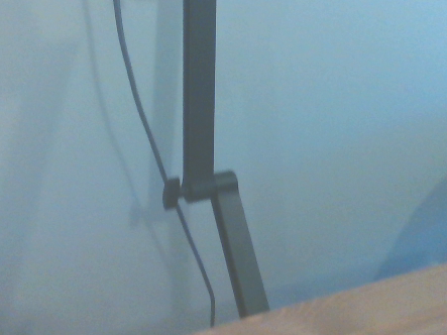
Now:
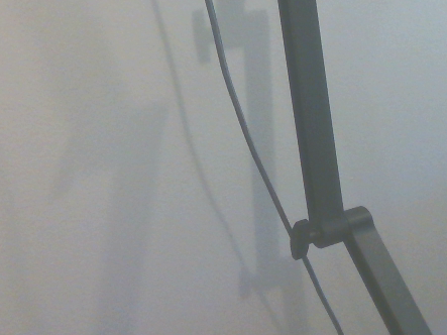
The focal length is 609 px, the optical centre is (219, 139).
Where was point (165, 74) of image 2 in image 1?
[76, 14]
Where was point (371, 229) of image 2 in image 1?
[234, 193]
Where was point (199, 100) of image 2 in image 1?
[108, 43]
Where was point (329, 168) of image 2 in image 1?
[205, 133]
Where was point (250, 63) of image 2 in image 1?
[163, 16]
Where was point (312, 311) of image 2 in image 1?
[194, 243]
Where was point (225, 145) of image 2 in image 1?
[129, 88]
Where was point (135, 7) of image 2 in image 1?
out of view
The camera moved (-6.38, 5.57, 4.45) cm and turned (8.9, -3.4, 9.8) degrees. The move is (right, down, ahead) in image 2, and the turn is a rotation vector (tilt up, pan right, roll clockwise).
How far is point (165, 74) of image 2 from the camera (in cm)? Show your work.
In image 1: (76, 14)
Lens distortion: small
Without the rotation = (76, 14) rotated by (-8.9, 3.4, -9.8) degrees = (105, 133)
Disparity in x = 105 - 165 = -60 px
Pixels from centre = 105 - 219 = -114 px
Depth = (focal length * move right - pixels from centre * move ahead) / disparity = (609 * (-6.38) - (-114) * 4.45) / (-60) = (-3885.42 - (-507.3)) / (-60) = -3378.12 / (-60) = 56.3 cm
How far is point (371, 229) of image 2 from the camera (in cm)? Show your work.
In image 1: (234, 193)
Lens distortion: small
Without the rotation = (234, 193) rotated by (-8.9, 3.4, -9.8) degrees = (289, 284)
Disparity in x = 289 - 371 = -82 px
Pixels from centre = 289 - 219 = 70 px
Depth = (focal length * move right - pixels from centre * move ahead) / disparity = (609 * (-6.38) - 70 * 4.45) / (-82) = (-3885.42 - 311.5) / (-82) = -4196.92 / (-82) = 51.2 cm
